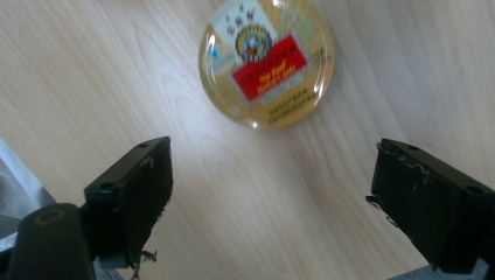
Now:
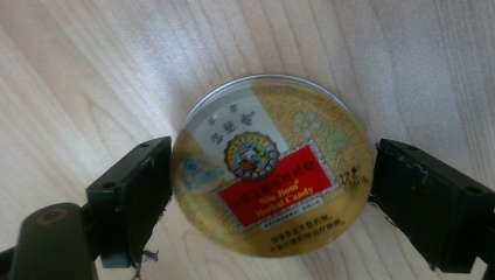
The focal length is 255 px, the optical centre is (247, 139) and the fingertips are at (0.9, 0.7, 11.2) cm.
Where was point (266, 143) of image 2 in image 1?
[263, 33]
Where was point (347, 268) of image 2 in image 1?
[328, 165]
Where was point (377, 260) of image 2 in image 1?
[351, 157]
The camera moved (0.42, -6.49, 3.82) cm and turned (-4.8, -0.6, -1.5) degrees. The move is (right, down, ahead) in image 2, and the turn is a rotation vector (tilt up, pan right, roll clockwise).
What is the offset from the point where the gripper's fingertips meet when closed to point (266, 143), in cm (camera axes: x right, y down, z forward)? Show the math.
Match in image 1: (263, 33)
Lens distortion: small
Without the rotation = (263, 33) rotated by (4.8, 0.6, 1.5) degrees = (270, 7)
Shift in y = 7 − 143 = -136 px
Pixels from centre = 7 − 139 = -132 px
Depth = (focal length × move down − pixels from centre × move ahead) / shift = (255 × (-6.49) − (-132) × 3.82) / (-136) = (-1654.95 − (-504.24)) / (-136) = -1150.71 / (-136) = 8.5 cm
Right of the camera = (x − centre x) × depth / focal length = (266 − 247) × 8.5 / 255 = 0.6 cm
Down from the camera = (y − centre y) × depth / focal length = (143 − 139) × 8.5 / 255 = 0.1 cm
From the fingertips = (right, down, depth) − fingertips = (0.6, 0.1, 8.5) − (0.9, 0.7, 11.2) = (-0.3, -0.6, -2.7) cm
Between the fingers? maybe
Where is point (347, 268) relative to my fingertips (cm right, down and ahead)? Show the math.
Match in image 1: (328, 165)
Lens distortion: small
Without the rotation = (328, 165) rotated by (4.8, 0.6, 1.5) degrees = (330, 146)
Shift in y = 146 − 268 = -122 px
Pixels from centre = 146 − 139 = 7 px
Depth = (focal length × move down − pixels from centre × move ahead) / shift = (255 × (-6.49) − 7 × 3.82) / (-122) = (-1654.95 − 26.74) / (-122) = -1681.69 / (-122) = 13.8 cm
Right of the camera = (x − centre x) × depth / focal length = (347 − 247) × 13.8 / 255 = 5.4 cm
Down from the camera = (y − centre y) × depth / focal length = (268 − 139) × 13.8 / 255 = 7.0 cm
From the fingertips = (right, down, depth) − fingertips = (5.4, 7.0, 13.8) − (0.9, 0.7, 11.2) = (4.5, 6.3, 2.6) cm
Between the fingers? no
